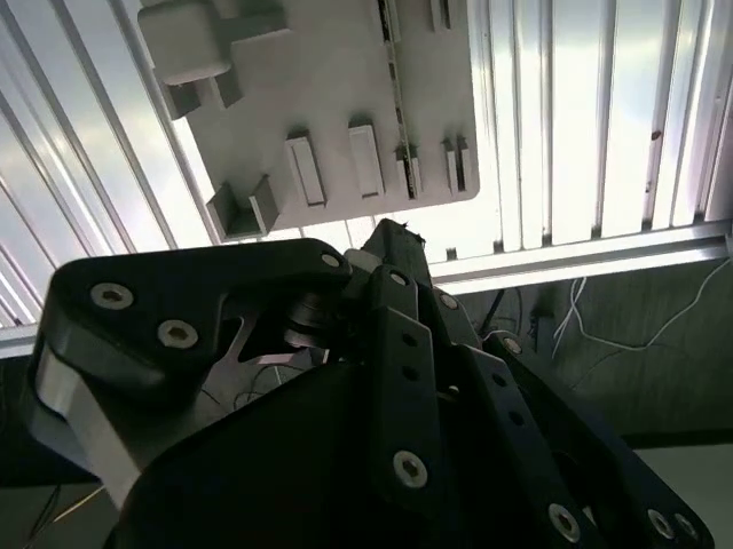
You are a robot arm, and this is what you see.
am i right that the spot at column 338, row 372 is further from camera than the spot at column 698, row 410 no
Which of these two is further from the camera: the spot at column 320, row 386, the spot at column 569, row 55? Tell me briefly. The spot at column 569, row 55 is further away.
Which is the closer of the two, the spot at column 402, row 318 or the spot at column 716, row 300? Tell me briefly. The nearer one is the spot at column 402, row 318.
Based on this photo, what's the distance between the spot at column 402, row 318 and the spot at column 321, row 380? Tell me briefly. Estimated: 0.026m.
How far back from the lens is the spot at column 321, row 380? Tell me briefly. Somewhere near 0.086m.
